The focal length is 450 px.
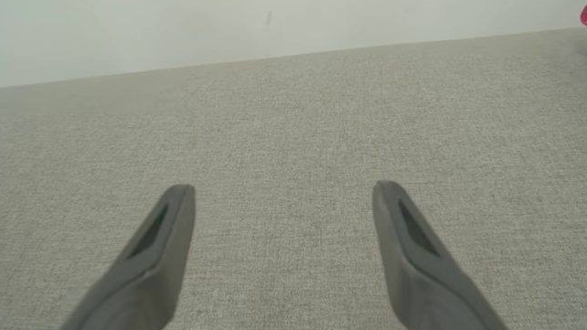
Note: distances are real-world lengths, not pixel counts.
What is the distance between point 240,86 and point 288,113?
0.254ft

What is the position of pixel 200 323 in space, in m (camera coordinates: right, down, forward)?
(-0.040, 0.068, 0.190)

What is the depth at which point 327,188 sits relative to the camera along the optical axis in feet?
0.807

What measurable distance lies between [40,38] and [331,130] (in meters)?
0.560

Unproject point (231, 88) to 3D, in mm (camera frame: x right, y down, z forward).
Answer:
(-52, -65, 382)

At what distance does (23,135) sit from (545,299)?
0.359m

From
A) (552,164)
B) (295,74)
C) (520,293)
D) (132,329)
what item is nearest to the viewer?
(132,329)

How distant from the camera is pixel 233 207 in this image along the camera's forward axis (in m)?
0.245

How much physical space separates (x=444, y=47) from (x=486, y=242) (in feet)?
0.862

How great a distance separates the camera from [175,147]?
0.305m

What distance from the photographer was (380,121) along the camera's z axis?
0.978 ft

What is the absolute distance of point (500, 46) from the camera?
39.9 centimetres

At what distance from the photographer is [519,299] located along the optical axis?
17.9cm

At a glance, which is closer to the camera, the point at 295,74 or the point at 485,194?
the point at 485,194

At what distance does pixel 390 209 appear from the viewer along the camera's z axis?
0.322 ft

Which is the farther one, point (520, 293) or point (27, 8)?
point (27, 8)

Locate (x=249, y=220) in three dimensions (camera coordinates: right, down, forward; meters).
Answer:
(-0.023, 0.029, 0.235)

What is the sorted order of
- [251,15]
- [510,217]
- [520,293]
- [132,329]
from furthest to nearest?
[251,15] → [510,217] → [520,293] → [132,329]

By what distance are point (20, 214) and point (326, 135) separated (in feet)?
0.632

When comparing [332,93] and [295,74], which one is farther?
[295,74]

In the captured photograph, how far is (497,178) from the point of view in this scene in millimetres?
236

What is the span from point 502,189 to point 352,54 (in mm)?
241

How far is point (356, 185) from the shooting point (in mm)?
245
